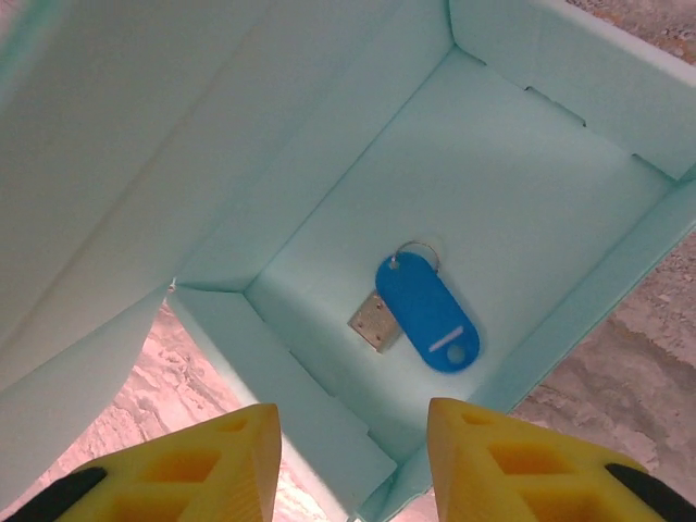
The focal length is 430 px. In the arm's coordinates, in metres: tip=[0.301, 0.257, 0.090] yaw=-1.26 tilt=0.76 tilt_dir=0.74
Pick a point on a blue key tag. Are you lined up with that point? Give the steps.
Blue key tag: pixel (433, 321)
Spot straight below the gripper: (425, 396)
Gap right in the image: about 0.006 m
Gap up in the image: about 0.028 m
Image right, in the arm's axes = (cos(yaw), sin(yaw)) = (cos(-1.26), sin(-1.26)) = (0.306, -0.952)
Image up, in the arm's axes = (-sin(yaw), cos(yaw)) = (0.952, 0.306)
Move = gap right * image right + gap up * image up = 0.006 * (0.306, -0.952) + 0.028 * (0.952, 0.306) = (0.028, 0.003) m
Target = tip + move = (0.301, 0.257) + (0.028, 0.003) = (0.329, 0.260) m
Distance to move = sqrt(0.028^2 + 0.003^2) = 0.028 m
Lined up (within 0.02 m)? 0.028 >= 0.02, so no
